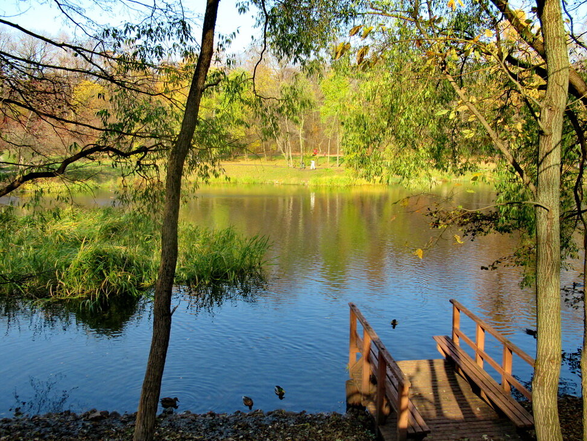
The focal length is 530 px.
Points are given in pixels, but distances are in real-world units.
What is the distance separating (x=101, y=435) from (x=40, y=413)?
1.69 meters

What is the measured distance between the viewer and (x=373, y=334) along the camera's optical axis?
7.28 metres

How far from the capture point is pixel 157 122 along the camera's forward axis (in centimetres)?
820

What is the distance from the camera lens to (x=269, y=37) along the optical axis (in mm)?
8458

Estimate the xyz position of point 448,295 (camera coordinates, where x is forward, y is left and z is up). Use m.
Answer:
(14.16, -4.17, -2.01)

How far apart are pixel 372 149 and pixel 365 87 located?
3.42 feet

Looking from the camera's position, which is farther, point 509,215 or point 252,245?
point 252,245

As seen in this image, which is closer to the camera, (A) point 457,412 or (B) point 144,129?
(A) point 457,412

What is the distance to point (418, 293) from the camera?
1447 cm

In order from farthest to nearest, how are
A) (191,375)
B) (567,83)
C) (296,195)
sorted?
1. (296,195)
2. (191,375)
3. (567,83)

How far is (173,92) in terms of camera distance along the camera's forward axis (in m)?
8.53

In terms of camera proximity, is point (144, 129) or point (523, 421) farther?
point (144, 129)

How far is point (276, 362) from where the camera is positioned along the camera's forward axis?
33.4 feet

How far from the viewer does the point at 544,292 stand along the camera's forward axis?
528 cm

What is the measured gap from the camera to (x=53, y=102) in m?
7.70

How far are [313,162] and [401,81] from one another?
1581 inches

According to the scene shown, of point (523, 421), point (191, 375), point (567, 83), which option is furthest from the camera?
point (191, 375)

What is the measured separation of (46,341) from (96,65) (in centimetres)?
669

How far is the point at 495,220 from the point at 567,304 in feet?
17.3

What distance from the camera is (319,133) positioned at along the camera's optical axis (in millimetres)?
57021

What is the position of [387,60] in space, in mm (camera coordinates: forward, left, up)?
(8510, -1523, 2597)

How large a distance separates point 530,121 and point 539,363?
4.16m

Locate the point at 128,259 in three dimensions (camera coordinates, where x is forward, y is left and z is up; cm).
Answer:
(1473, 463, -109)
